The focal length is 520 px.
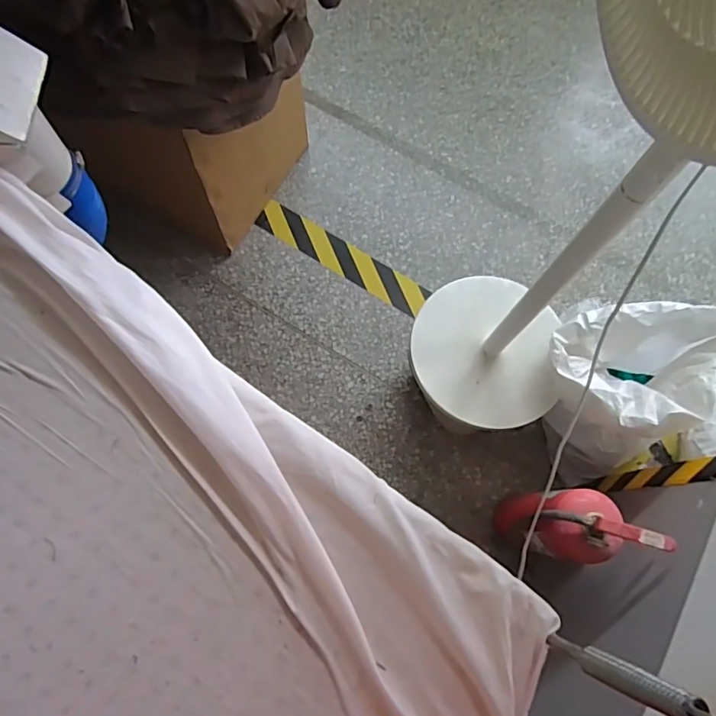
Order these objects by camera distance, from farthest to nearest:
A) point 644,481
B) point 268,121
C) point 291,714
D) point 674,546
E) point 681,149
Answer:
point 268,121 > point 644,481 > point 674,546 > point 291,714 > point 681,149

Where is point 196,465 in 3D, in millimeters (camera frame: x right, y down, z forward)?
(-145, 97, 469)

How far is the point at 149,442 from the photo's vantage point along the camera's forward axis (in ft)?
1.58

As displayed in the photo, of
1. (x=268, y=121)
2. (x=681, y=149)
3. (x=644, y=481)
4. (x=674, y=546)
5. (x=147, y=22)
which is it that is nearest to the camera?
(x=681, y=149)

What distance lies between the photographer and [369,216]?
1.58m

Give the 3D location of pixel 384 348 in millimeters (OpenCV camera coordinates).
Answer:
(73, -27, 1449)

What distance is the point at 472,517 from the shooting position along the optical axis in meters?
1.31

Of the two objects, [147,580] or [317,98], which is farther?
[317,98]

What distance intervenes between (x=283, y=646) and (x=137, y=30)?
31.12 inches

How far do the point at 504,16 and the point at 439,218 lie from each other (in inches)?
35.00

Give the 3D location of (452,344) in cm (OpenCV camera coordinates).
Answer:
(20.1, -2.8, 111.2)

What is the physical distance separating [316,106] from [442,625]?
164.5 cm

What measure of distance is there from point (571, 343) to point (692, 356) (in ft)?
0.75

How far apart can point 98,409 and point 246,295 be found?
102.8cm

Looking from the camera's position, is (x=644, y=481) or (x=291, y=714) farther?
(x=644, y=481)

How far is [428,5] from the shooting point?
1865 millimetres

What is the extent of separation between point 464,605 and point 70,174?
0.68 metres

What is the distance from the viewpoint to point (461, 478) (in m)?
1.34

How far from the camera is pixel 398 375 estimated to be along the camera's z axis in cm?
142.3

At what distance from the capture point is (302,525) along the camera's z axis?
44.7cm

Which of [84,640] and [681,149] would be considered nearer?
[681,149]

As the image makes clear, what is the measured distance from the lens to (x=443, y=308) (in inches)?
45.66

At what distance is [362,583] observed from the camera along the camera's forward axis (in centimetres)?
44.9
